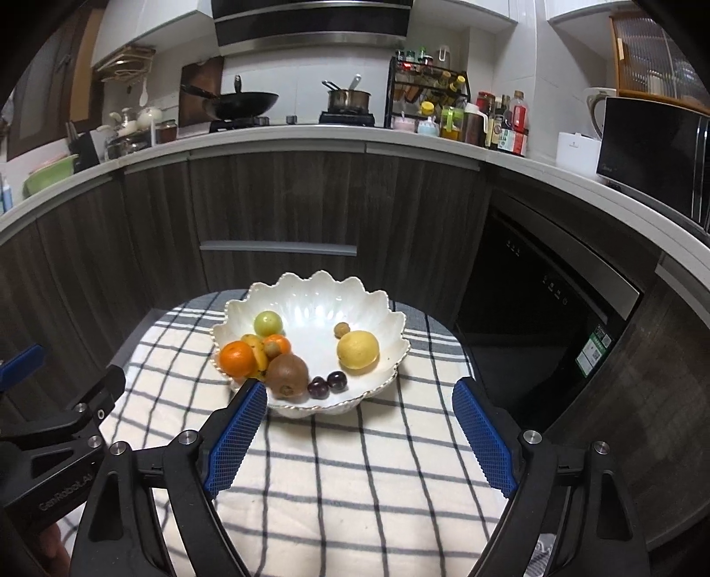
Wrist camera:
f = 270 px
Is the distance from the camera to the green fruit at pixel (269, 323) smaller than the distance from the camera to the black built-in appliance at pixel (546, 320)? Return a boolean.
true
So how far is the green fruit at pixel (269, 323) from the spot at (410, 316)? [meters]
0.267 meters
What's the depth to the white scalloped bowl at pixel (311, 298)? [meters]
0.487 meters
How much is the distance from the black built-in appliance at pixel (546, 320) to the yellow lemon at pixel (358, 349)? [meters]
0.411 meters
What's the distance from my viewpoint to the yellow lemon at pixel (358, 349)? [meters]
0.369 meters
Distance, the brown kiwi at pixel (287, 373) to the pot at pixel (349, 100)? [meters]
0.956 meters
